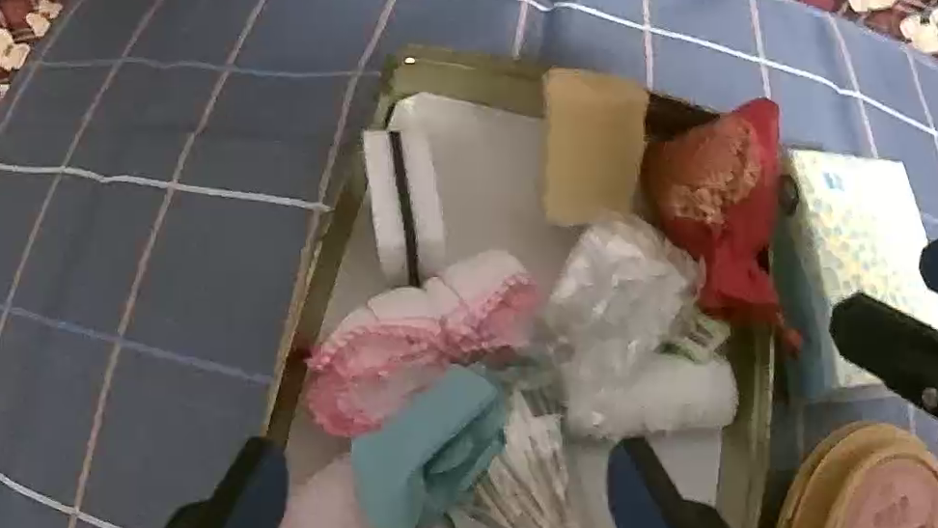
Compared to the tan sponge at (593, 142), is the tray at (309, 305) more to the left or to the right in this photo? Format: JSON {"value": "left"}
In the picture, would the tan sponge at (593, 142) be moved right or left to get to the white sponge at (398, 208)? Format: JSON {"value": "left"}
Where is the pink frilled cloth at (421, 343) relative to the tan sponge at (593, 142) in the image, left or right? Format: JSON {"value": "left"}
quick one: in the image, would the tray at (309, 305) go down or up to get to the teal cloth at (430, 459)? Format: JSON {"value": "down"}
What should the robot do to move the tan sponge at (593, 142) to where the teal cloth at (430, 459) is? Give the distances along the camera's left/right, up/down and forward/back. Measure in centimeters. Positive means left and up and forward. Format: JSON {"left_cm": 6.6, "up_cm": -12.1, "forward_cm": -2.8}
